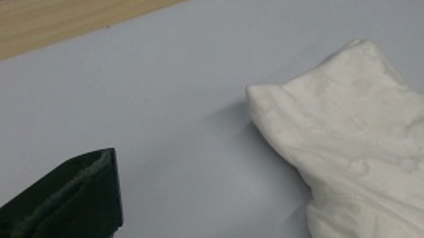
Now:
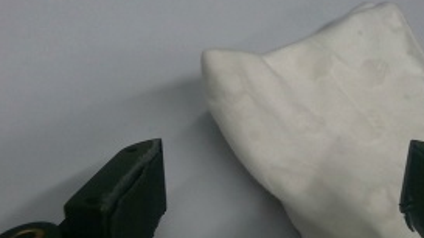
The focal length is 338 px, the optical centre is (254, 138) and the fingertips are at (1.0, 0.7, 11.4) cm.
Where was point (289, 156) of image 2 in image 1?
[300, 142]
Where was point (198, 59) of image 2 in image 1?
[243, 91]
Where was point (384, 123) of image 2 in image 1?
[366, 121]
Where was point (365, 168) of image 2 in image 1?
[351, 149]
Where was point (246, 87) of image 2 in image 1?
[272, 105]
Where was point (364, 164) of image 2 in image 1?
[350, 146]
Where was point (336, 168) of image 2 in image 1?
[330, 149]
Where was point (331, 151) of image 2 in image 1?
[328, 139]
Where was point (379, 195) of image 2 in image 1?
[358, 163]
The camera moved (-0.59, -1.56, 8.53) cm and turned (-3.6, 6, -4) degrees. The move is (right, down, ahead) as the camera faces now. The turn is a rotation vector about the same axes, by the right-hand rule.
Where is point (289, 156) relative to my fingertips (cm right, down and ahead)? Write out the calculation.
Same point in image 1: (300, 142)
Lens distortion: small
With the camera's turn undone = (300, 142) rotated by (3.6, -6, 4) degrees = (265, 123)
Shift in y = 123 - 156 = -33 px
Pixels from centre = 123 - 138 = -15 px
Depth = (focal length * move down - pixels from centre * move ahead) / shift = (338 * (-1.56) - (-15) * 8.53) / (-33) = (-527.28 - (-127.95)) / (-33) = -399.33 / (-33) = 12.1 cm
Right of the camera = (x - centre x) * depth / focal length = (289 - 254) * 12.1 / 338 = 1.3 cm
Down from the camera = (y - centre y) * depth / focal length = (156 - 138) * 12.1 / 338 = 0.6 cm
Offset = (right, down, depth) - fingertips = (1.3, 0.6, 12.1) - (1.0, 0.7, 11.4) = (0.3, -0.1, 0.7) cm
If I closed now, would that point be between the fingertips? maybe
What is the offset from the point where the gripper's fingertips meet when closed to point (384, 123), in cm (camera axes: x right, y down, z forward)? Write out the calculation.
Same point in image 1: (366, 121)
Lens distortion: small
With the camera's turn undone = (366, 121) rotated by (3.6, -6, 4) degrees = (330, 107)
Shift in x = 330 - 384 = -54 px
Pixels from centre = 330 - 254 = 76 px
Depth = (focal length * move right - pixels from centre * move ahead) / shift = (338 * (-0.59) - 76 * 8.53) / (-54) = (-199.42 - 648.28) / (-54) = -847.7 / (-54) = 15.7 cm
Right of the camera = (x - centre x) * depth / focal length = (384 - 254) * 15.7 / 338 = 6.0 cm
Down from the camera = (y - centre y) * depth / focal length = (123 - 138) * 15.7 / 338 = -0.7 cm
Offset = (right, down, depth) - fingertips = (6.0, -0.7, 15.7) - (1.0, 0.7, 11.4) = (5.0, -1.4, 4.3) cm
If I closed now, would that point be between the fingertips? no
